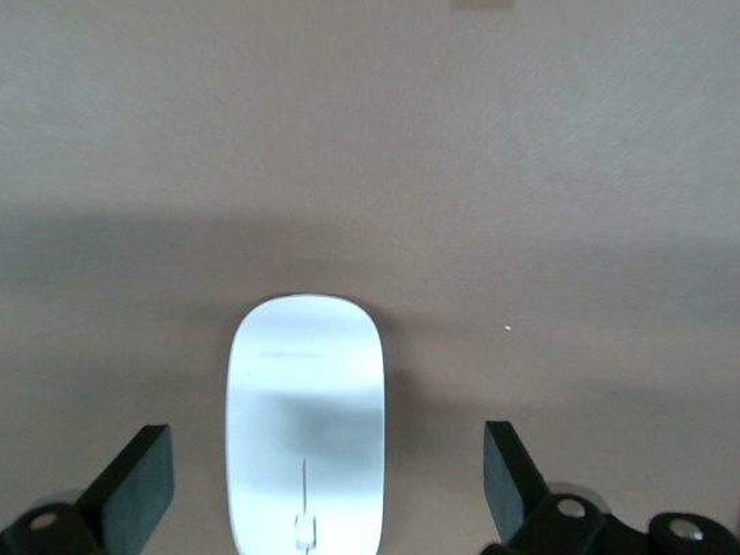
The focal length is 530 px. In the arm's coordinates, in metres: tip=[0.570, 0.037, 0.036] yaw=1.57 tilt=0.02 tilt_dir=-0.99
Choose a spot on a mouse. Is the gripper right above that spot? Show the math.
Mouse: at (307, 356)
Where the gripper would land: (337, 394)
Offset right in the picture: about -0.011 m
Offset up in the picture: about 0.013 m
Picture right, in the arm's axes = (cos(yaw), sin(yaw)) = (cos(1.57), sin(1.57)) = (0.001, 1.000)
Picture up, in the arm's axes = (-sin(yaw), cos(yaw)) = (-1.000, 0.001)
Move = offset right * picture right + offset up * picture up = -0.011 * (0.001, 1.000) + 0.013 * (-1.000, 0.001) = (-0.013, -0.011) m
Goal = tip + move = (0.570, 0.037) + (-0.013, -0.011) = (0.557, 0.026) m
Distance to move = sqrt((-0.013)^2 + (-0.011)^2) = 0.017 m
Lined up (within 0.02 m)? 0.017 < 0.02, so yes
